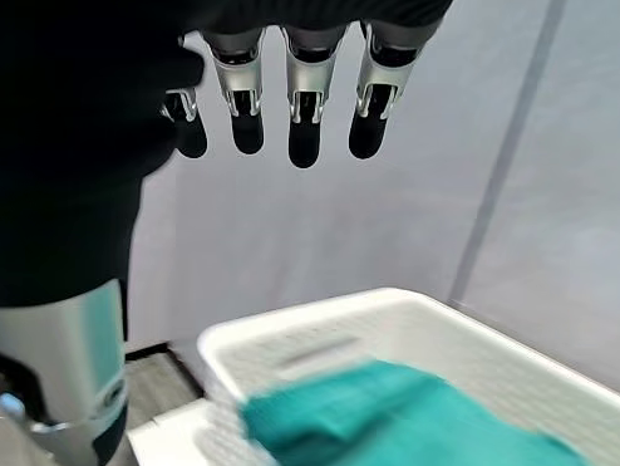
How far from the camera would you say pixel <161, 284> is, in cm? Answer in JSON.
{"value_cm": 136.7}

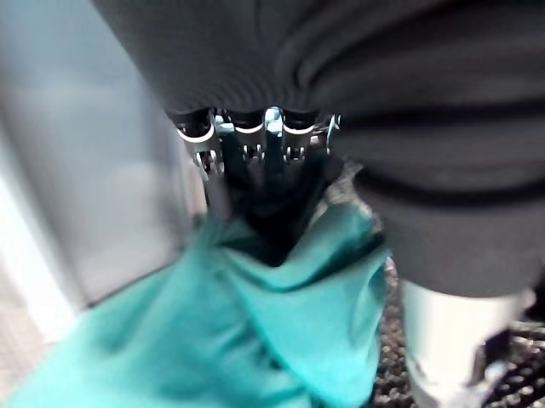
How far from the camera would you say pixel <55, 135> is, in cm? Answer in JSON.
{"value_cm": 11.2}

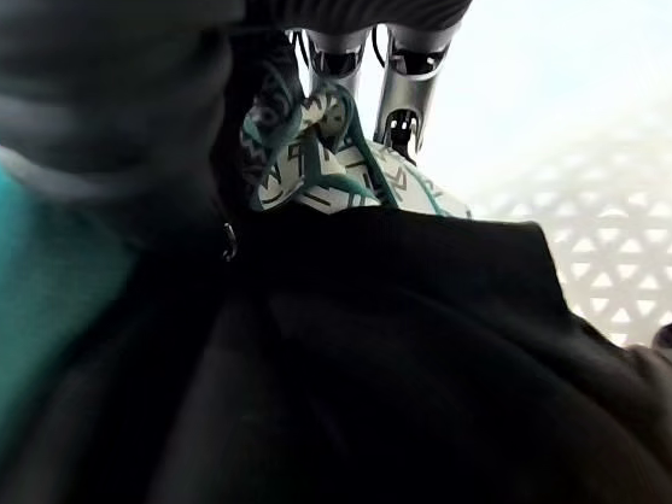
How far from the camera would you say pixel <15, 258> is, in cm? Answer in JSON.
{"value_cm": 6.3}

